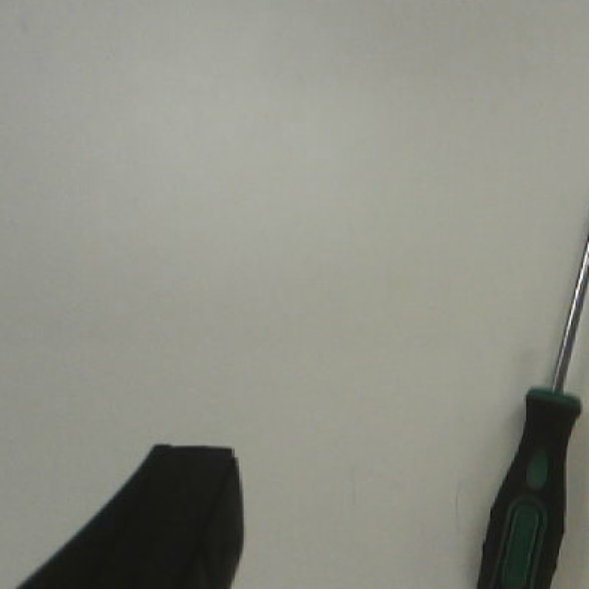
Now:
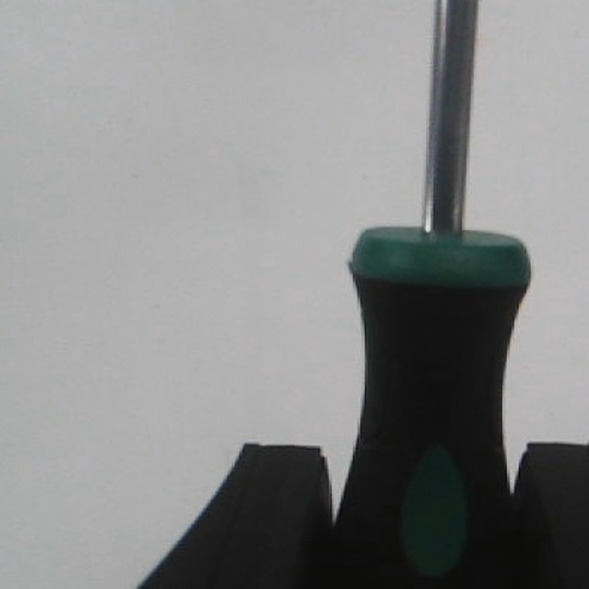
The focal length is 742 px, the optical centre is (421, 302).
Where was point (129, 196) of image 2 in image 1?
[299, 274]
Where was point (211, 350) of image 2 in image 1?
[342, 388]
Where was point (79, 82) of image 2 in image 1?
[278, 197]
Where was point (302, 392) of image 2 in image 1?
[405, 425]
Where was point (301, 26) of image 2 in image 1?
[431, 164]
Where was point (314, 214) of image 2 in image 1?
[427, 294]
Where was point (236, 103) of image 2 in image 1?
[381, 215]
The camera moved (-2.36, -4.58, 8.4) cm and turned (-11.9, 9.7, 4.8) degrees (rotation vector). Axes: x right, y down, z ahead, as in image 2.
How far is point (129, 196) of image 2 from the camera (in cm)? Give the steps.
Match in image 1: (299, 274)
Lens distortion: small
With the camera's turn undone = (299, 274) rotated by (11.9, -9.7, -4.8) degrees = (150, 128)
Shift in y = 128 − 196 = -68 px
Pixels from centre = 128 − 302 = -174 px
Depth = (focal length × move down − pixels from centre × move ahead) / shift = (742 × (-4.58) − (-174) × 8.4) / (-68) = (-3398.36 − (-1461.6)) / (-68) = -1936.76 / (-68) = 28.5 cm
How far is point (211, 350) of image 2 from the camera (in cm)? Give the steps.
Match in image 1: (342, 388)
Lens distortion: small
With the camera's turn undone = (342, 388) rotated by (11.9, -9.7, -4.8) degrees = (213, 245)
Shift in y = 245 − 350 = -105 px
Pixels from centre = 245 − 302 = -57 px
Depth = (focal length × move down − pixels from centre × move ahead) / shift = (742 × (-4.58) − (-57) × 8.4) / (-105) = (-3398.36 − (-478.8)) / (-105) = -2919.56 / (-105) = 27.8 cm
